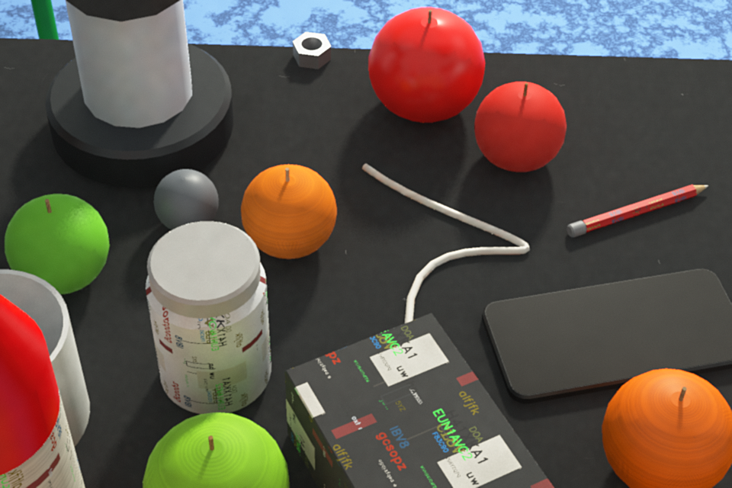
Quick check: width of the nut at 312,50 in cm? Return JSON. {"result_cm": 2.8}
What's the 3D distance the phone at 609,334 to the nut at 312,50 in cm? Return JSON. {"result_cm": 32.9}
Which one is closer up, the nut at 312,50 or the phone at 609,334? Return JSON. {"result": "phone"}
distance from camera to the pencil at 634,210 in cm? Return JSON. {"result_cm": 88.7}
